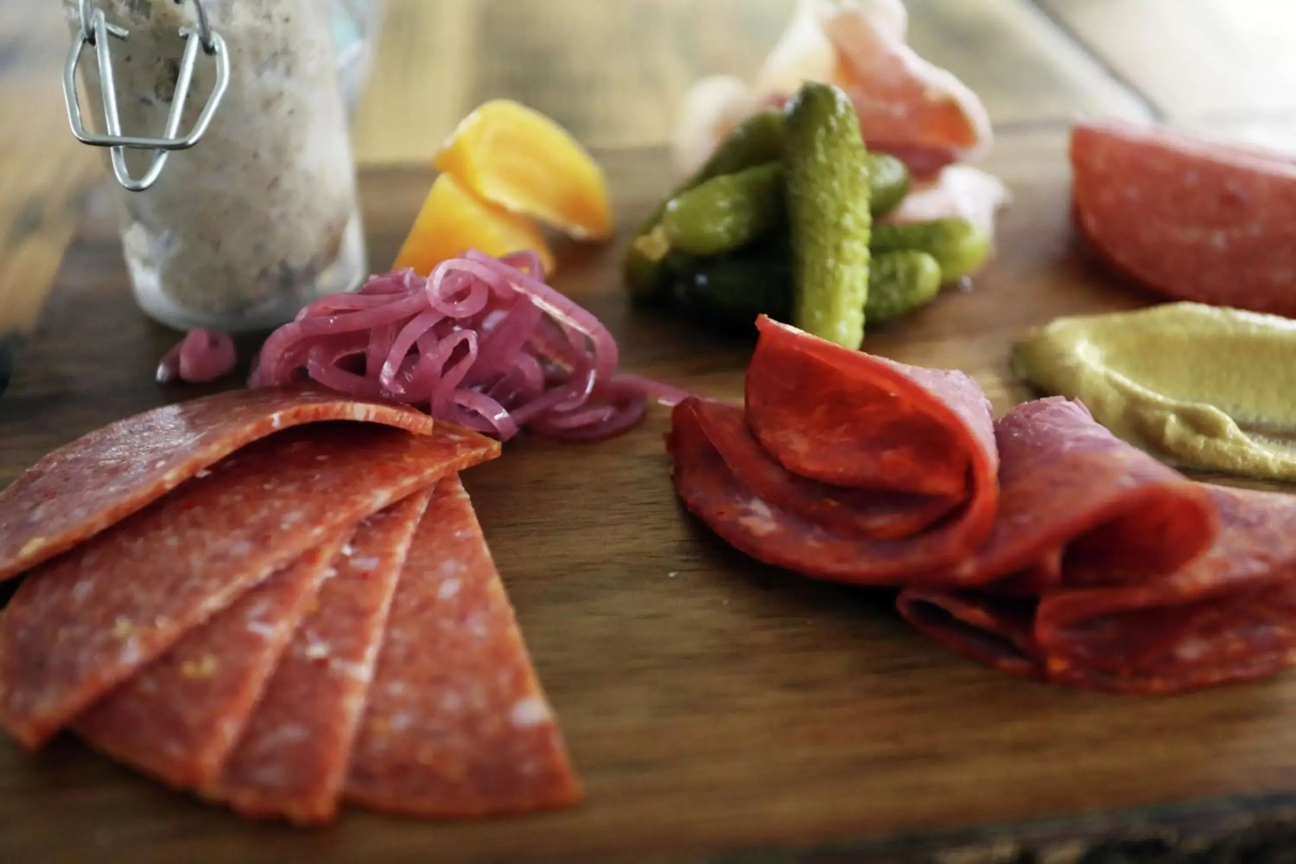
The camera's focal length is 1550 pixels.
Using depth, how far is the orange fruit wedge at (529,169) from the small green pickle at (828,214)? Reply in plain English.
In the real scene, the orange fruit wedge at (529,169) and the small green pickle at (828,214) are separated by 7.2 centimeters, point to point.
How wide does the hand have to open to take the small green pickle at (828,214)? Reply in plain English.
The real-world width of the small green pickle at (828,214) is close to 1.6 centimeters.
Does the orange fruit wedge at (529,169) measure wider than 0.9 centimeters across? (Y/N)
Y
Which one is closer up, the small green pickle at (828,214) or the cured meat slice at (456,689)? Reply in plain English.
Of the small green pickle at (828,214) and the cured meat slice at (456,689), the lower depth value goes to the cured meat slice.
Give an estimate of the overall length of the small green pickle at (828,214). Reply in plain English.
The overall length of the small green pickle at (828,214) works out to 5.3 centimeters.
